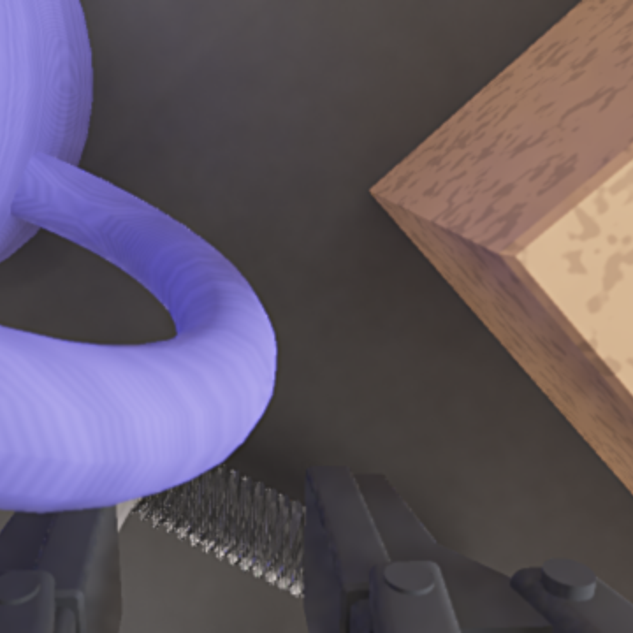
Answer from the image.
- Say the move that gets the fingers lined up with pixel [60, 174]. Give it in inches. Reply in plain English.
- Aiming the tool tip at pixel [60, 174] without moving forward requires 1 inch to the left and 2 inches up.
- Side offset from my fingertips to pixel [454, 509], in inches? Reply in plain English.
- Taken left-right from the claw, pixel [454, 509] is located 2 inches to the right.
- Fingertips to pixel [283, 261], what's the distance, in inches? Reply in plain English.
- The Euclidean distance from the gripper fingertips to pixel [283, 261] is 2 inches.
